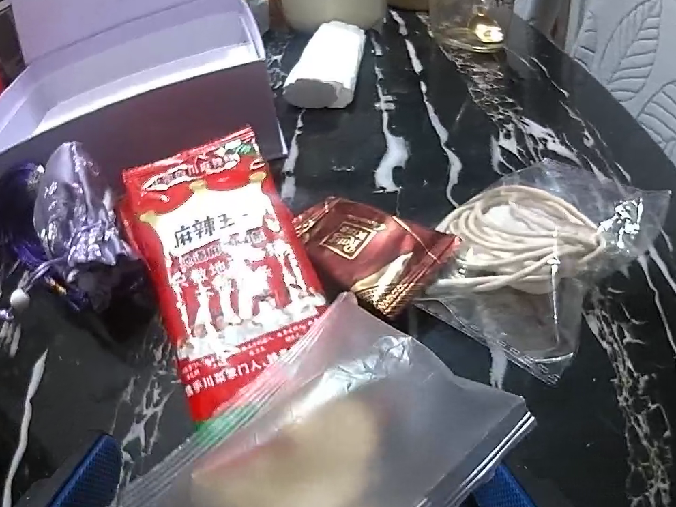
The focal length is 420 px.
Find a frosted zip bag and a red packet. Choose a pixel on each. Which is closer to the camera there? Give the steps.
Frosted zip bag: at (357, 445), depth ≈ 10.2 cm
Red packet: at (205, 214), depth ≈ 15.0 cm
Compare the depths: 10.2 < 15.0
Closer to the camera: frosted zip bag
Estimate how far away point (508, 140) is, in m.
0.21
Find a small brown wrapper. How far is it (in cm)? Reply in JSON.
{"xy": [368, 252], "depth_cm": 14.7}
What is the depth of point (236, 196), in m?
0.15
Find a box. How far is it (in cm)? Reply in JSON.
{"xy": [140, 36], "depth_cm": 31.4}
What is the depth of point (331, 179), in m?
0.20
